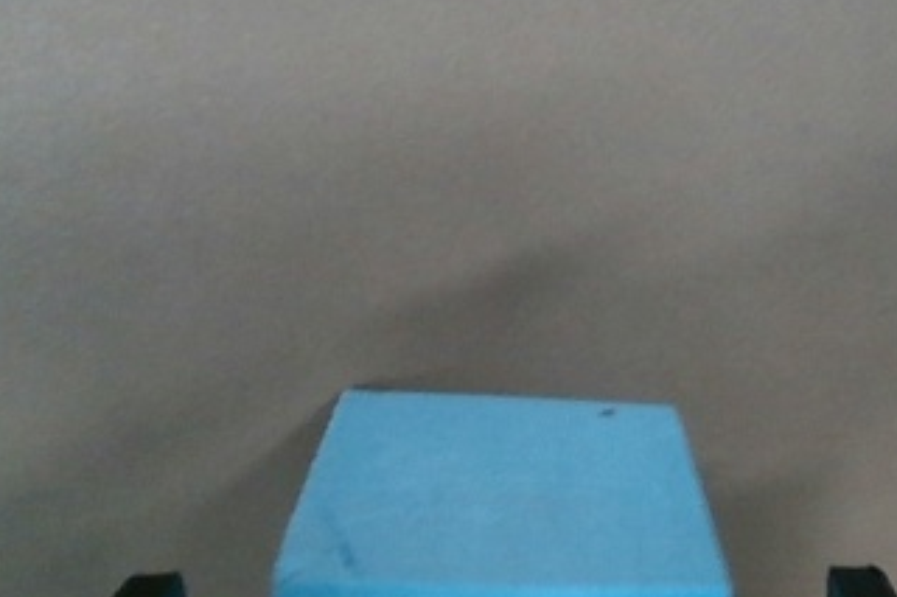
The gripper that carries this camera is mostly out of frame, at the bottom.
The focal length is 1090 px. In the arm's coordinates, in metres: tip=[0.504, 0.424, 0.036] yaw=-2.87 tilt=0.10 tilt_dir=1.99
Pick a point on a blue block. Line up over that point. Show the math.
Blue block: at (503, 584)
Spot straight below the gripper: (510, 589)
Error right in the image ≈ 0.000 m
Error up in the image ≈ 0.016 m
Image right, in the arm's axes = (cos(yaw), sin(yaw)) = (cos(-2.87), sin(-2.87)) = (-0.963, -0.268)
Image up, in the arm's axes = (-sin(yaw), cos(yaw)) = (0.268, -0.963)
Move = error right × image right + error up × image up = 0.000 × (-0.963, -0.268) + 0.016 × (0.268, -0.963) = (0.004, -0.015) m
Target = tip + move = (0.504, 0.424) + (0.004, -0.015) = (0.508, 0.409) m
Distance to move = √(0.004² + (-0.015)²) = 0.016 m
Lined up before moving (within 0.02 m)? 0.016 < 0.02, so yes
